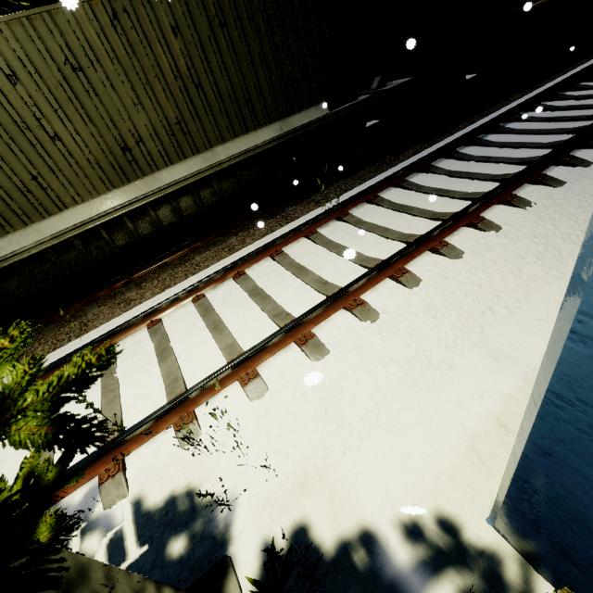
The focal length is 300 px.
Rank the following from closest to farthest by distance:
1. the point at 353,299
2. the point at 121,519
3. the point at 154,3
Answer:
the point at 121,519 → the point at 353,299 → the point at 154,3

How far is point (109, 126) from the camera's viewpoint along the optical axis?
4996 mm

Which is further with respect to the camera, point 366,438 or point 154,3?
point 154,3

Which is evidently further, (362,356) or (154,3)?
(154,3)

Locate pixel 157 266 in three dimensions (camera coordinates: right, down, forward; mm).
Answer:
(-3007, -649, 6395)

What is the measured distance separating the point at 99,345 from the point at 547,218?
21.8 ft

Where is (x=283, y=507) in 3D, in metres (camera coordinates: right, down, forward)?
(-0.11, 1.68, 2.37)

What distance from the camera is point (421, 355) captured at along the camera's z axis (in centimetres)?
303

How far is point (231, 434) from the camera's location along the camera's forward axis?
2850 millimetres

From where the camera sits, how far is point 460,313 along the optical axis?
3.27m

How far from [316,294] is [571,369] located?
3.32m

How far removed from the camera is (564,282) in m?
3.27

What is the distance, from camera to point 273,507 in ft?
7.80

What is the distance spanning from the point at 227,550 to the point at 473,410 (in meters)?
2.25

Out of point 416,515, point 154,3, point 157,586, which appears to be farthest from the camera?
point 154,3

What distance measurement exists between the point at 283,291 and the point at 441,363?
91.9 inches

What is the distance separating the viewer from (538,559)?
1653 mm

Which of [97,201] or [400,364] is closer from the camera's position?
[400,364]

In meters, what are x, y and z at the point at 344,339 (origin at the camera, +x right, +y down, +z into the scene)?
(0.54, 0.49, 3.35)

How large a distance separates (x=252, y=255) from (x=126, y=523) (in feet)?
12.4

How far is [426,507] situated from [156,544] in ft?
6.88

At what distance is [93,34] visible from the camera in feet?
14.7

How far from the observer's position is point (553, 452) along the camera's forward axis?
1125mm
